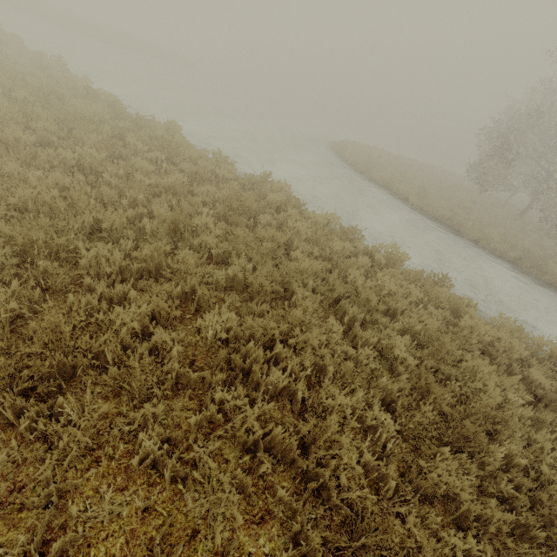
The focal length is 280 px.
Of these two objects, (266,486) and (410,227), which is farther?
(410,227)

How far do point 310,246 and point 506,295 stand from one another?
779cm

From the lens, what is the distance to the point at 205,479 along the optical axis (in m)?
2.49

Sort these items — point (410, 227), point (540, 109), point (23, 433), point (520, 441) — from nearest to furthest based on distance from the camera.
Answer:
point (23, 433), point (520, 441), point (410, 227), point (540, 109)

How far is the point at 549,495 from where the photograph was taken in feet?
11.1

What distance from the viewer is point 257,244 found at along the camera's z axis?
5.52 m

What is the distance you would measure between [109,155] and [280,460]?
7697mm

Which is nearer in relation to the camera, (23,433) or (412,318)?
(23,433)

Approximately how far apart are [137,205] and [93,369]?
148 inches

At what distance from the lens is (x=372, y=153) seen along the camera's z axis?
2381cm

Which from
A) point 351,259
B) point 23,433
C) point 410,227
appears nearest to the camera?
point 23,433

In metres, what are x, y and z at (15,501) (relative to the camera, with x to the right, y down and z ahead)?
(-2.02, 1.71, 2.14)

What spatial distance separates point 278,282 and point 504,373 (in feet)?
15.1

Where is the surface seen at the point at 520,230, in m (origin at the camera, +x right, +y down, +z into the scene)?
(14.93, -2.99, 17.22)

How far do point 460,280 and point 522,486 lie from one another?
6846mm

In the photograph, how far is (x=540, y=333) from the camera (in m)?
7.85

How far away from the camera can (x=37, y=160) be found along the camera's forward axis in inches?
211

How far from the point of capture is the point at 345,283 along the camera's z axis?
20.3 feet

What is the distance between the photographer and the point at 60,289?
376 centimetres

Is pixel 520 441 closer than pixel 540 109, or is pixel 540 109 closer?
pixel 520 441

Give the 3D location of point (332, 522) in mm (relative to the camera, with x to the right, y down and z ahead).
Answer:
(526, 2363, 2695)

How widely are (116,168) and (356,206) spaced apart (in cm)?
924

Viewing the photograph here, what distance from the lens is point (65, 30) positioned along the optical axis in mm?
26875
